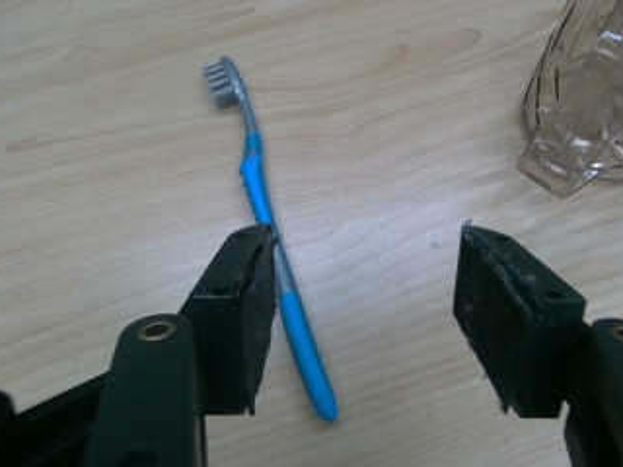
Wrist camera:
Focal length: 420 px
### In terms of depth, which comes first from the camera: point 109,216 or point 553,370? Answer in a sentence.
Of point 109,216 and point 553,370, the shallower in depth is point 553,370.

### How much distance separates the camera from the toothbrush at 254,176? Round it. Answer in a sentence.
The camera is separated from the toothbrush at 254,176 by 19 centimeters.

### Measure the straight-line distance from point 487,251 to the toothbrush at 254,176. Round it. Answer in a sentence.
As the crow flies, point 487,251 to the toothbrush at 254,176 is 12 centimeters.

### Tell me the distance from the viewpoint to point 526,76. Round it. Answer in a sentence.
The depth at point 526,76 is 21 centimeters.

### Which is closer to the camera if you compare point 26,378 and point 240,71? Answer in a sentence.
Weighing point 26,378 against point 240,71 for camera distance, the nearer is point 26,378.

### What's the camera depth reading for point 351,304? Round it. Answer in a sentence.
Seen from the camera, point 351,304 lies at a depth of 17 centimeters.

